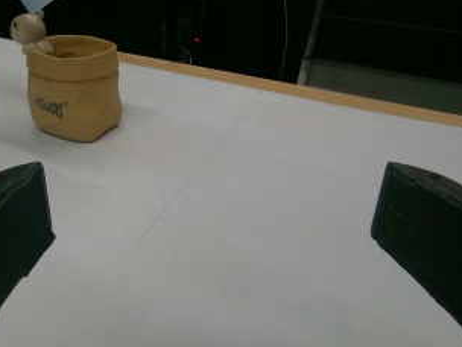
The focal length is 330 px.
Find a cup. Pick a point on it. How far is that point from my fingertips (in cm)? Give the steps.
Where the fingertips would meet: pixel (209, 183), depth: about 11.2 cm
Cup: pixel (73, 89), depth: about 26.8 cm
Ahead = object depth - fingertip depth = 26.8 - 11.2 = 15.6 cm
Right of the fingertips: about -9.8 cm
Down from the fingertips: about -6.8 cm
Straight-line distance = sqrt(ahead^2 + right^2 + down^2) = sqrt(15.6^2 + (-9.8)^2 + (-6.8)^2) = 19.6 cm
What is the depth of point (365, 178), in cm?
26.2
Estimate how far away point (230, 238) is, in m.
0.207
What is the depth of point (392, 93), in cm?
148.2
